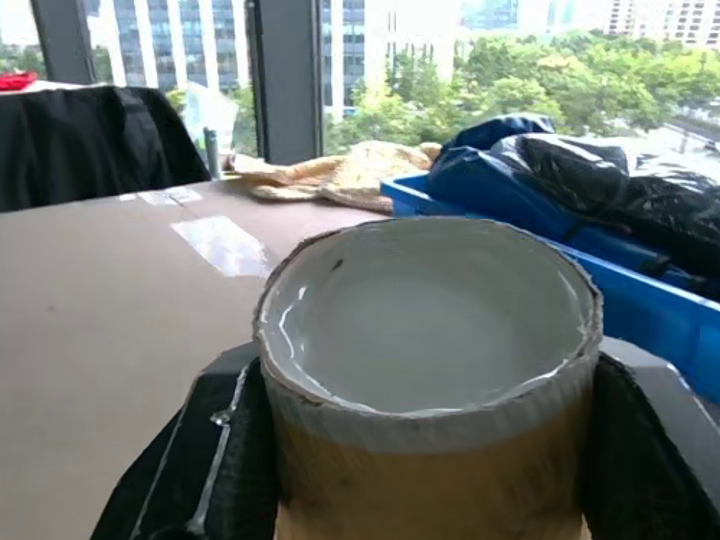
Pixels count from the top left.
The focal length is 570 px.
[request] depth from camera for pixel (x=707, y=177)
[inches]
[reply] 14 in
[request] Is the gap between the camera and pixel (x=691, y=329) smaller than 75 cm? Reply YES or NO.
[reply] YES
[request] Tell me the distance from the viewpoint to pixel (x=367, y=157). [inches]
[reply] 27 in
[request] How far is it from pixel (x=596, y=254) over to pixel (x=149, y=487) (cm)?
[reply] 35 cm
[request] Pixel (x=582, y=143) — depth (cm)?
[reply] 41 cm
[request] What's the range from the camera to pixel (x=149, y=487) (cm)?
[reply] 6 cm
